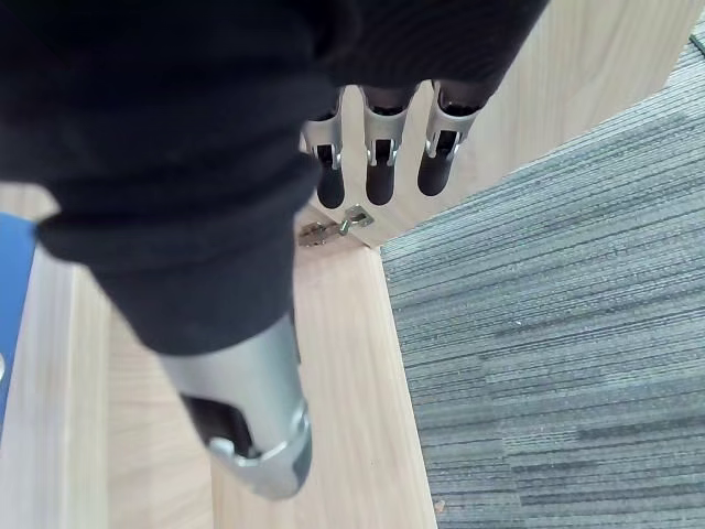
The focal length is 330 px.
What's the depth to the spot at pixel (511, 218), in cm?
About 51.6 cm.
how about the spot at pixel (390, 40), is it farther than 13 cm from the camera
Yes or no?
No.
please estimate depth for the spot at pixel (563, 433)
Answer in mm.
Looks like 434 mm.
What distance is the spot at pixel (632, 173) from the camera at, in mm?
Somewhere near 458 mm.
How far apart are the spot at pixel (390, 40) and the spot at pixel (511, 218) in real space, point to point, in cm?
About 52.3 cm.
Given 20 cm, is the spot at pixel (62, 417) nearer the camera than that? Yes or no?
Yes.
